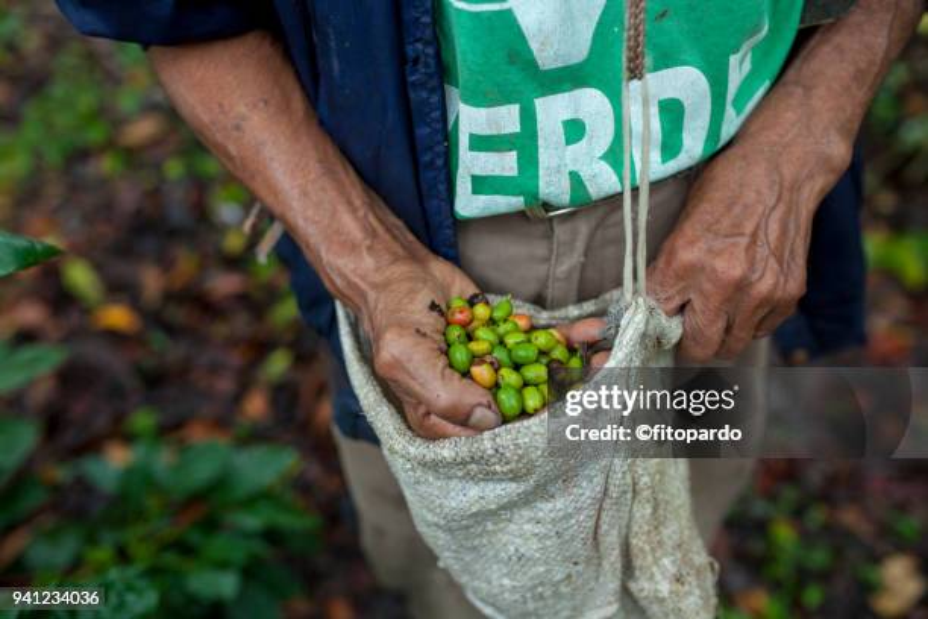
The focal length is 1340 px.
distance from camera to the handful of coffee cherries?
39.3 in
